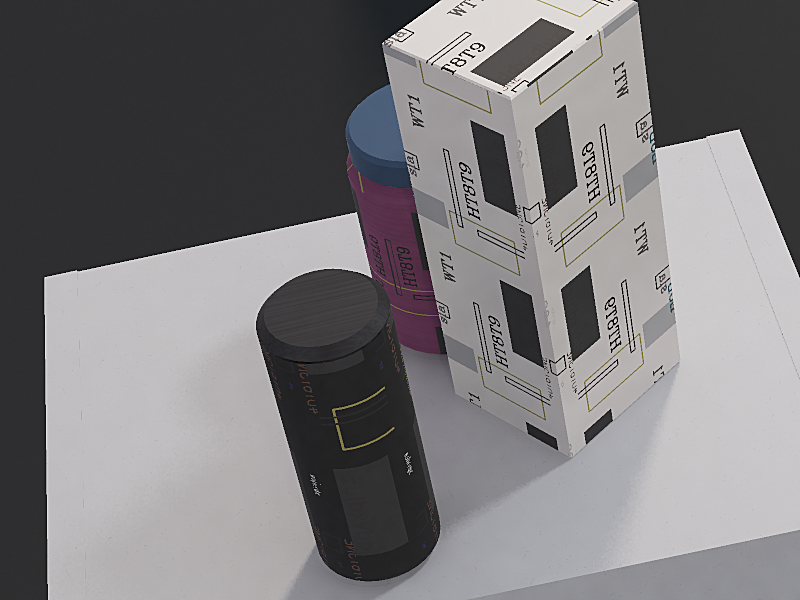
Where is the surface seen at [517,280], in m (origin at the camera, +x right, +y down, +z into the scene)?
(0.048, -0.008, 0.936)

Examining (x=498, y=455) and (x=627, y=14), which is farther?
(x=498, y=455)

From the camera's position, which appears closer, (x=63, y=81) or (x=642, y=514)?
(x=642, y=514)

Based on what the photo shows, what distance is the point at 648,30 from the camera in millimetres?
3647

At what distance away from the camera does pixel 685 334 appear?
103.6 cm

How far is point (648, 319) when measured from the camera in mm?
991

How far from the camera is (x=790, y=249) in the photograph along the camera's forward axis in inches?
126.00

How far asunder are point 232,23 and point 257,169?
41.7cm

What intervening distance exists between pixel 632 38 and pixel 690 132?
8.391ft

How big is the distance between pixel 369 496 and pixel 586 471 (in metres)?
0.11

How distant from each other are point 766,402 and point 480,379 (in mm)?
125

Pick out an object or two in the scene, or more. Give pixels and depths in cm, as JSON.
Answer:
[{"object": "can", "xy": [350, 422], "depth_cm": 89.1}]

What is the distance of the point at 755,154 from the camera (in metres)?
3.37

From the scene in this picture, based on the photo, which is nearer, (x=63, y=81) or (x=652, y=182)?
(x=652, y=182)

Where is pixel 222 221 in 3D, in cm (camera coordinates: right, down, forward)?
(-26.8, -11.9, 346.3)

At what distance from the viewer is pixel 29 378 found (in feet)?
10.72

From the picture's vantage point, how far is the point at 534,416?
99.1 centimetres

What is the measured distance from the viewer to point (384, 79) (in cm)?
366.8
